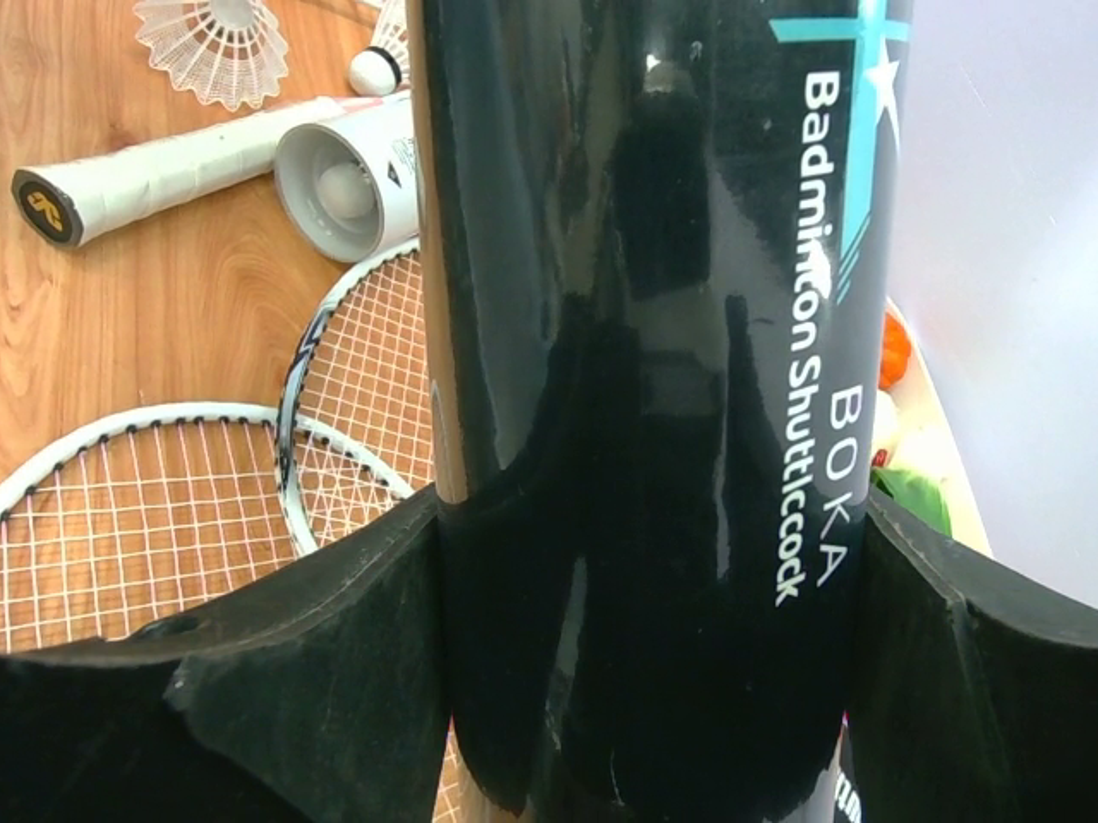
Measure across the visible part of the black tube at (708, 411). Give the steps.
Real size ≈ 5.7 cm
Endpoints: (436, 411), (870, 411)
Apparent size = 870 - 436 = 434 px
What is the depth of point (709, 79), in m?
0.074
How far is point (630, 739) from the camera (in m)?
0.094
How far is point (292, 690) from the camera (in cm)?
7.6
